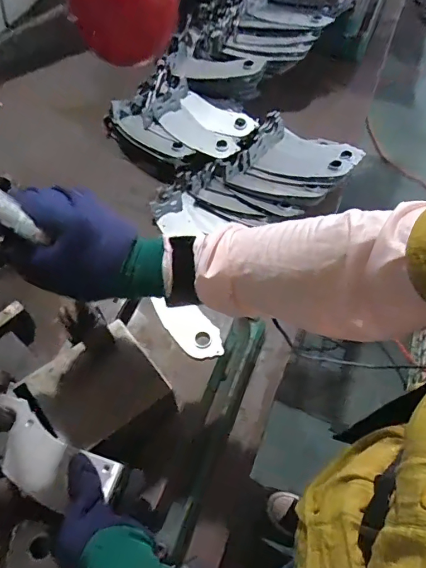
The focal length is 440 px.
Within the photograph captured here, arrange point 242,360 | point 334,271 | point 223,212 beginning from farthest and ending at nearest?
point 223,212, point 242,360, point 334,271

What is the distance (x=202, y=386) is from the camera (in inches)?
22.98

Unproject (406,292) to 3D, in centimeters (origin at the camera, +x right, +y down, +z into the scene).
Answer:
(14.9, 0.7, 33.6)

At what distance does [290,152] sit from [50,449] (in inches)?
25.74

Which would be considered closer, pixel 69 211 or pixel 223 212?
pixel 69 211

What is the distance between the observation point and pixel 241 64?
35.19 inches

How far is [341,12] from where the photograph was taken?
38.40 inches

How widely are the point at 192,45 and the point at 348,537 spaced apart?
3.119 feet

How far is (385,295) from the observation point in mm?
343

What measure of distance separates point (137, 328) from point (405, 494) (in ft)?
1.46

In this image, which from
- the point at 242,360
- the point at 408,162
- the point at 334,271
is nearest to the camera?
the point at 334,271

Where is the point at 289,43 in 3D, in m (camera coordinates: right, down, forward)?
(0.157, -0.484, 0.923)

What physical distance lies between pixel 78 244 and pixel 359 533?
1.064 ft

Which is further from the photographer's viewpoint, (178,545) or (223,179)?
(223,179)

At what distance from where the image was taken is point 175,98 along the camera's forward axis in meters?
0.89

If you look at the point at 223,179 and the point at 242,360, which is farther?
the point at 223,179

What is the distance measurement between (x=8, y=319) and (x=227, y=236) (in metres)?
0.34

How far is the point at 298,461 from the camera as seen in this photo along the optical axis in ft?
4.67

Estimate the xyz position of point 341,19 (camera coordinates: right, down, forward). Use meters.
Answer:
(0.282, -0.571, 0.986)

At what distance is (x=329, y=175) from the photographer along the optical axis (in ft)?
2.59

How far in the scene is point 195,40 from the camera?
96.3cm

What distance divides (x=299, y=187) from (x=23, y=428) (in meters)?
0.58

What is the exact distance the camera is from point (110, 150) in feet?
3.04
